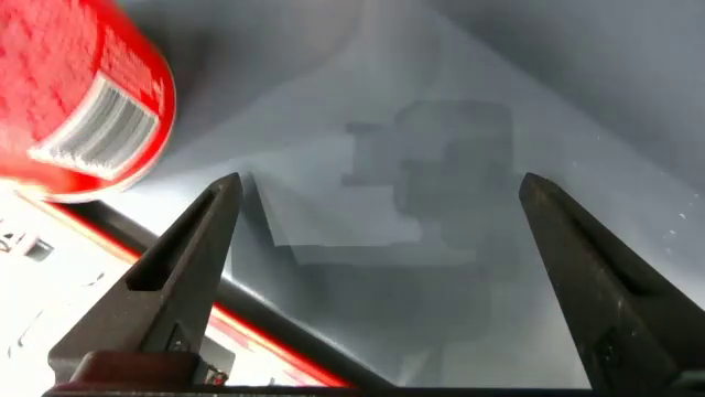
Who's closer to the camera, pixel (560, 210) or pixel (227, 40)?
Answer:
Pixel (560, 210).
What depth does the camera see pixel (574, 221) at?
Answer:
3.9 in.
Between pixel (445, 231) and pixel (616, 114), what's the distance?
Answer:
3.9 in.
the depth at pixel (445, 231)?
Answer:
5.7 in.
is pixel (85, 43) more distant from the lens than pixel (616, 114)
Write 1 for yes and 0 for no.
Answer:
0
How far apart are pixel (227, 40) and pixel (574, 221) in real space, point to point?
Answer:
5.4 in.
